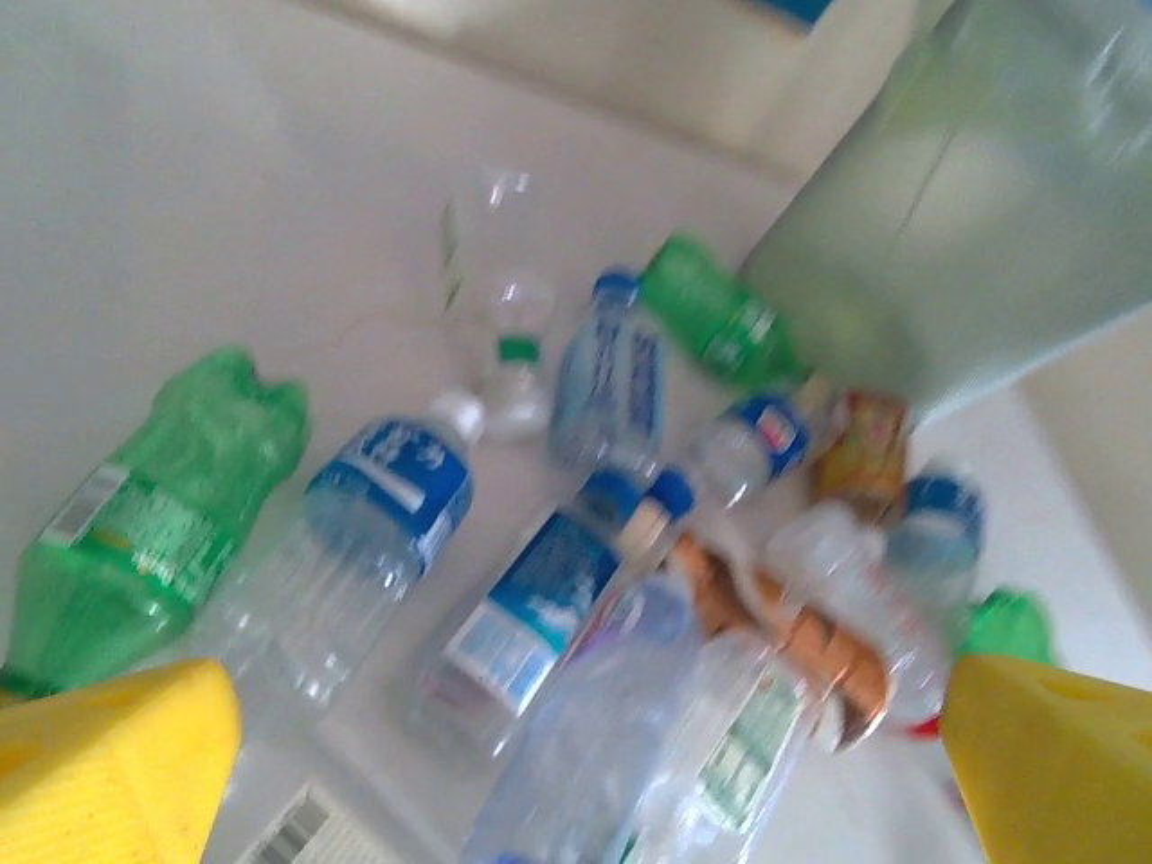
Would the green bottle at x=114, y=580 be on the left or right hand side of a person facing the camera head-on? Right
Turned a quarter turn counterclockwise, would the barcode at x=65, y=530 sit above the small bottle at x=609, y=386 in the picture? No
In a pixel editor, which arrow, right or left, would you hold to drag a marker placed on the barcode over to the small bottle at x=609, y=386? Right
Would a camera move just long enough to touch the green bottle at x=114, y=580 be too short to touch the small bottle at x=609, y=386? Yes
